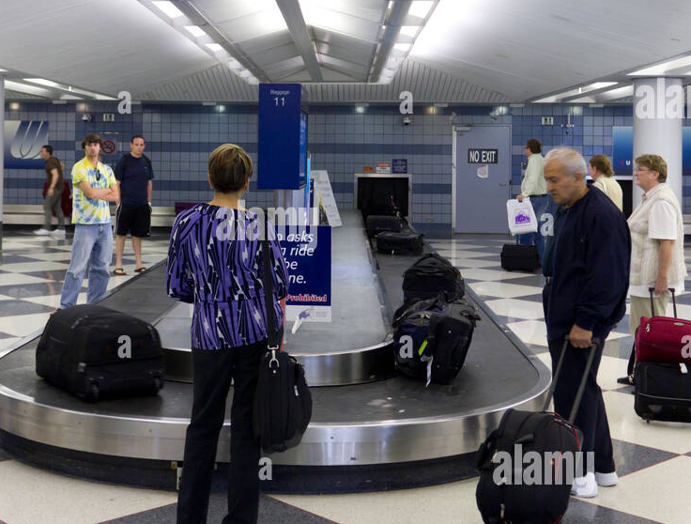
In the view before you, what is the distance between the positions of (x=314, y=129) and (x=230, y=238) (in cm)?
2086

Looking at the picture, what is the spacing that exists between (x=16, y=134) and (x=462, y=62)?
1264cm

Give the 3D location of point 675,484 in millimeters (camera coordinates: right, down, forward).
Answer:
(1681, 1139, 4748)

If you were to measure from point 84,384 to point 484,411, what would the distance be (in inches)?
87.2

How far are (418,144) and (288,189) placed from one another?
1741 cm

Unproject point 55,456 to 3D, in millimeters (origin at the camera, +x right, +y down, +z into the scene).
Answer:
(-1586, 1068, 4780)

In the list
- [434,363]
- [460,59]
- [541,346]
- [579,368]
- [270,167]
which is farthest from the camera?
[460,59]

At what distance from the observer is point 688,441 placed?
5557 mm

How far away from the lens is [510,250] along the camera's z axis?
48.9 feet

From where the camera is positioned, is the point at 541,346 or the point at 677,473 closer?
the point at 677,473

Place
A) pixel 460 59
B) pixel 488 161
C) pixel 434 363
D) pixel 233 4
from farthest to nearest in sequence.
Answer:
1. pixel 488 161
2. pixel 460 59
3. pixel 233 4
4. pixel 434 363

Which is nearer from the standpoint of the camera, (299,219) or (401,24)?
(299,219)

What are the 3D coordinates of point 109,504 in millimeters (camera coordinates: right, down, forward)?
(-1139, 1172, 4230)

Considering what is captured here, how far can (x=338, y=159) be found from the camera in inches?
952

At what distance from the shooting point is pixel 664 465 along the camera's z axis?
507 centimetres

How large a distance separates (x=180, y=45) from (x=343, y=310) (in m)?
10.3

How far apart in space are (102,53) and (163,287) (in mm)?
7210

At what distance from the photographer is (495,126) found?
78.9 feet

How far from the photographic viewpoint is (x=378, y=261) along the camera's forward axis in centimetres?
1332

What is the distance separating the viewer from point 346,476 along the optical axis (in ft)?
15.3

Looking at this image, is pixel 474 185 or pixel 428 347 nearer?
pixel 428 347

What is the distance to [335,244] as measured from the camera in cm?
1456

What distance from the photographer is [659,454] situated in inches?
208
